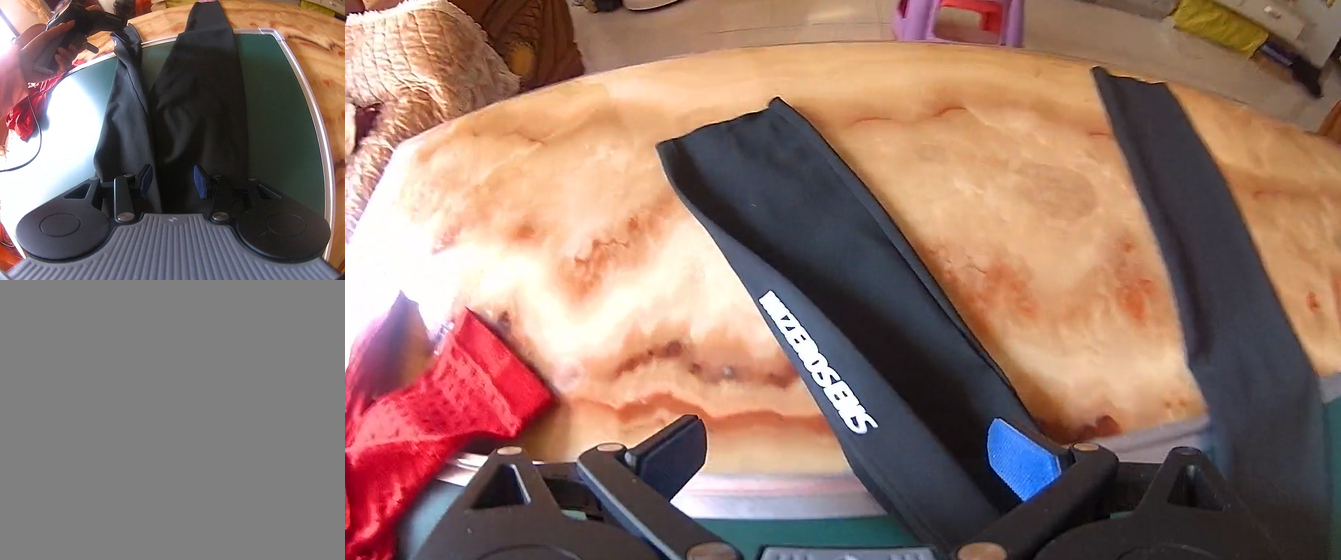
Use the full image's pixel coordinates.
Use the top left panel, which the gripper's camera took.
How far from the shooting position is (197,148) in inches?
7.37

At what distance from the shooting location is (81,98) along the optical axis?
324 millimetres

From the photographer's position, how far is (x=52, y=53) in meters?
0.169

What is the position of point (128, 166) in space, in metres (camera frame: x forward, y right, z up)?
(0.203, -0.061, -0.045)

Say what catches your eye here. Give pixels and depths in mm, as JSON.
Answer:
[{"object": "green mat", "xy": [280, 129], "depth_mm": 175}]

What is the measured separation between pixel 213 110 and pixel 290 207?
165 mm

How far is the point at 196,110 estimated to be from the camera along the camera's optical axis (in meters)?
0.211

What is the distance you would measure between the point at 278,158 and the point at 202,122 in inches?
4.19

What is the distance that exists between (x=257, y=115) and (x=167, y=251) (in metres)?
0.198

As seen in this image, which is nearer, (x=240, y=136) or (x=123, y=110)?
(x=240, y=136)

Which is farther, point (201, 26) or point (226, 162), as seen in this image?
point (201, 26)

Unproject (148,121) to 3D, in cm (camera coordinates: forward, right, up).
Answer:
(21.5, -3.5, 1.5)

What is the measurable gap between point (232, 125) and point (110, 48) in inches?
17.48

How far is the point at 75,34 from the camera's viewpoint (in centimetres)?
19.1

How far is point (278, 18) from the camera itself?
29.3 centimetres

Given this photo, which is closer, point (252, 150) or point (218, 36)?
point (252, 150)

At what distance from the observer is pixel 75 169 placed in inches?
9.49

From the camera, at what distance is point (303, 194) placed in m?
0.133
